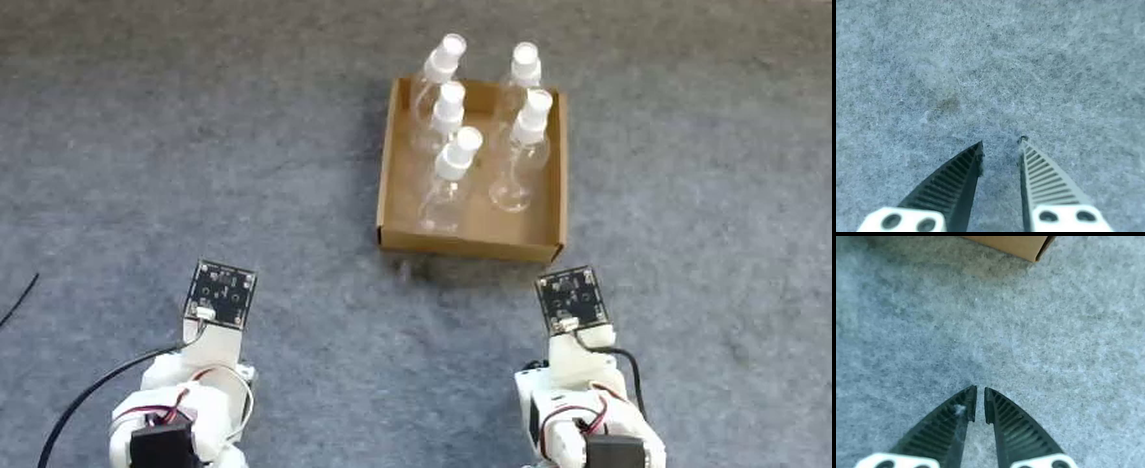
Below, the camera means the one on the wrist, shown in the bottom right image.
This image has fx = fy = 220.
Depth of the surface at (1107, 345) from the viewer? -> Estimated at 14.5 centimetres.
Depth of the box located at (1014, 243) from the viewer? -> Estimated at 13.4 centimetres.
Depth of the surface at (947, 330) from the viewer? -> Estimated at 13.4 centimetres.
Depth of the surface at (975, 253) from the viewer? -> Estimated at 14.1 centimetres.
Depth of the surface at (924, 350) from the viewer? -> Estimated at 13.1 centimetres.
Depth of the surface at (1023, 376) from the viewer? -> Estimated at 13.7 centimetres.
